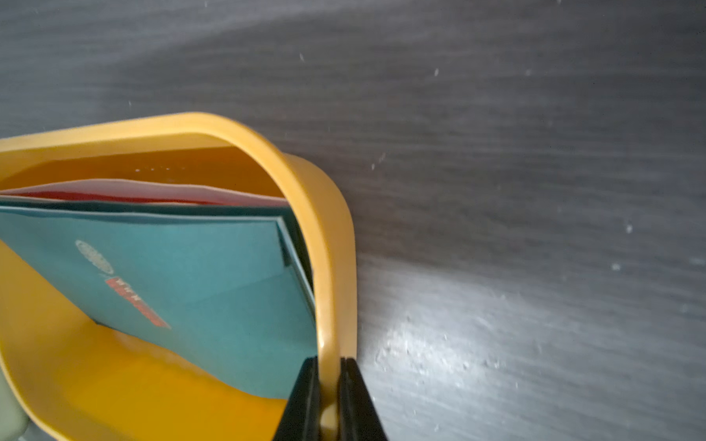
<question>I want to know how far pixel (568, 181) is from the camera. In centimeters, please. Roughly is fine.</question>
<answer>Roughly 11 cm.</answer>
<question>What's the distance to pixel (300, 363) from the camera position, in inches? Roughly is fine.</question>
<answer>Its depth is about 5 in.</answer>
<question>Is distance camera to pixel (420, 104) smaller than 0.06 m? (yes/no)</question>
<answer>No</answer>
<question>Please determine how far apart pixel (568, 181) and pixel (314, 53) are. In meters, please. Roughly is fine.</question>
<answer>roughly 0.12 m</answer>
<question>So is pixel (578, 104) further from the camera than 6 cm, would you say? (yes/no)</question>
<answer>Yes</answer>
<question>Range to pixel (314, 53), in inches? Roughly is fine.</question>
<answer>5 in from the camera.</answer>
